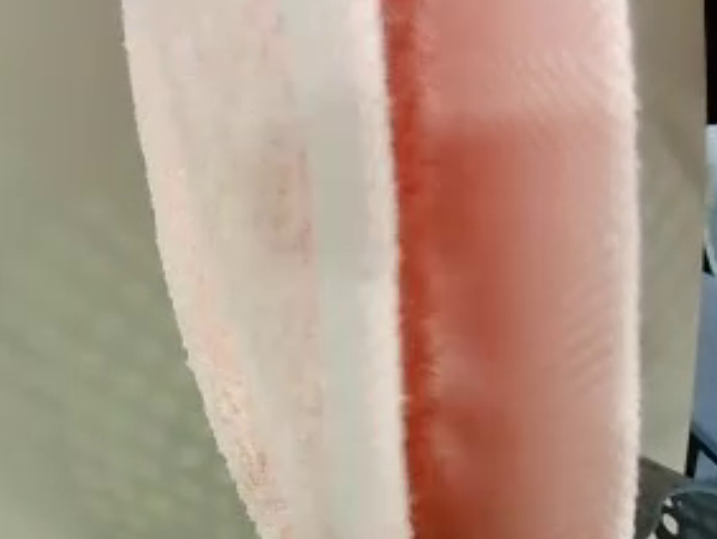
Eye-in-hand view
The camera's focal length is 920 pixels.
Q: Which is nearer in depth, the surface at (x=657, y=133) or the surface at (x=29, y=179)?
A: the surface at (x=29, y=179)
Q: What depth would a depth sensor at the camera report for the surface at (x=141, y=392)?
A: 49.6 cm
Q: Along the viewing direction, how far away is the surface at (x=77, y=191)?
A: 46.2 cm
Q: Camera-to-surface at (x=708, y=120) range?
A: 57.9 cm
Q: What's the depth of the surface at (x=13, y=67) in this frame?
A: 43.8 cm
Q: Distance of the surface at (x=59, y=102) from the lens?
A: 44.9 cm
